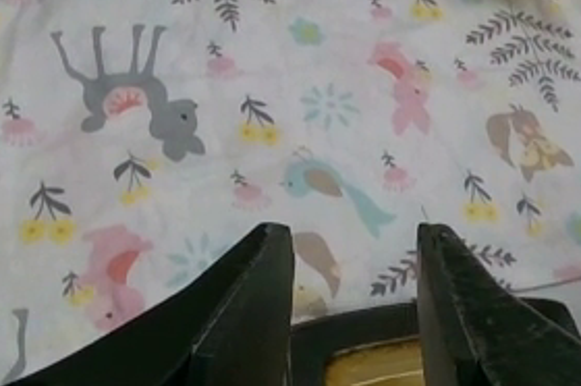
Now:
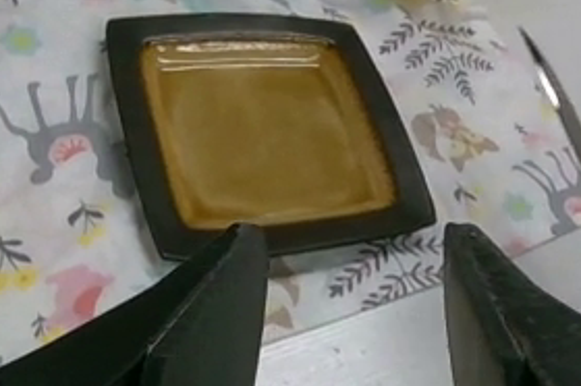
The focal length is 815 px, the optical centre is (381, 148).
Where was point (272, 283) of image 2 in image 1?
[310, 275]
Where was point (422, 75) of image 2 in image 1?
[506, 73]
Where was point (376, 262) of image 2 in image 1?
hidden
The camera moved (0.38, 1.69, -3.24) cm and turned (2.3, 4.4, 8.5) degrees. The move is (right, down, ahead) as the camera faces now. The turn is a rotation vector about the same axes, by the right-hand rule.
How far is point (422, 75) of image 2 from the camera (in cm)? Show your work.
Same point in image 1: (506, 73)
Lens distortion: small
Corrected for the turn = (506, 73) rotated by (-2.3, -4.4, -8.5) degrees = (433, 93)
Shift in y = 93 - 75 = 18 px
Pixels from centre = 93 - 148 = -55 px
Depth = (focal length * move down - pixels from centre * move ahead) / shift = (815 * 1.69 - (-55) * (-3.24)) / 18 = (1377.35 - 178.2) / 18 = 1199.15 / 18 = 66.6 cm
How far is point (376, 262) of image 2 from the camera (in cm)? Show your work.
Same point in image 1: hidden, so can't triangulate
Depth: about 54.4 cm
